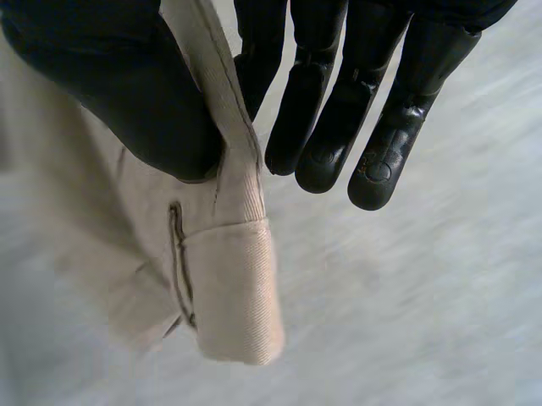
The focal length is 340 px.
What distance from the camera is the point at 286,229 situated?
551 millimetres

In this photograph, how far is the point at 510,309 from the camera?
1.779 feet

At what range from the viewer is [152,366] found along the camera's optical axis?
1.605ft

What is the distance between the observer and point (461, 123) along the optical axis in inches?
24.41

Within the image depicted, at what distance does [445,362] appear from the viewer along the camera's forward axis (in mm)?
516

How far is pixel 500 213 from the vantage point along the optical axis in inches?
22.91

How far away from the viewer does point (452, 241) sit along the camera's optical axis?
564mm

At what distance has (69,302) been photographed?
50.4 cm

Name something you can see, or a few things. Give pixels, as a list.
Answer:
- beige garment [220, 279]

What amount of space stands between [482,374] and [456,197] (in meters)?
0.285

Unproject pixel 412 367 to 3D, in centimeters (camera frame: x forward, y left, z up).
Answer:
(51.1, -22.4, -25.9)

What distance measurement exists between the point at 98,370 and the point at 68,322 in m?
0.084

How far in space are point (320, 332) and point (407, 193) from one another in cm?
27.9

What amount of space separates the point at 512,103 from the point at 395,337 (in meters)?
0.501

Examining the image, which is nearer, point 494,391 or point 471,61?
point 494,391

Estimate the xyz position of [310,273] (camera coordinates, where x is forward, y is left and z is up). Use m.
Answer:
(0.536, -0.068, -0.118)
